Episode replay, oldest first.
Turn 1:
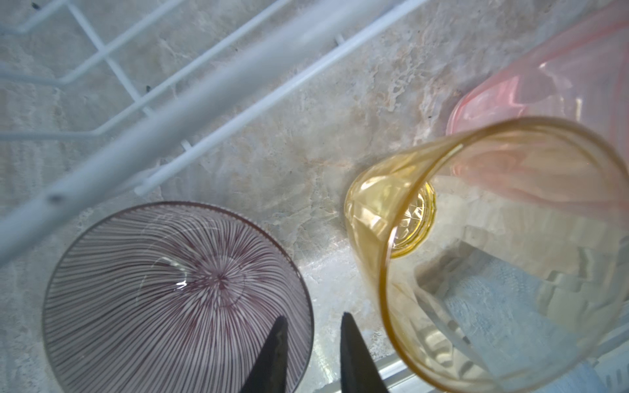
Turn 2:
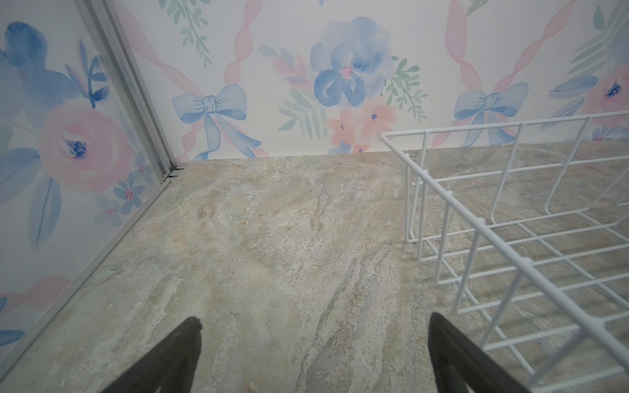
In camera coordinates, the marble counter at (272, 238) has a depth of 276 millimeters.
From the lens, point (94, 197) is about 334 millimeters away.
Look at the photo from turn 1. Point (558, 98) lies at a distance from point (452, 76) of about 78 millimeters.
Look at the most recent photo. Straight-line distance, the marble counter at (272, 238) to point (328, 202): 103 millimeters.
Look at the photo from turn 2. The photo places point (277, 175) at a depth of 401 millimeters.
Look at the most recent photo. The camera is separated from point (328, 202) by 332 millimeters.
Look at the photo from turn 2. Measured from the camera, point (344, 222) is 294 millimeters away.
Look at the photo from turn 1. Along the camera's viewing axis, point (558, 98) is 151 millimeters out.
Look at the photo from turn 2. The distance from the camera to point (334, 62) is 406 millimeters.
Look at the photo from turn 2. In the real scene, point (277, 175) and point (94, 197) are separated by 279 millimeters, point to point.
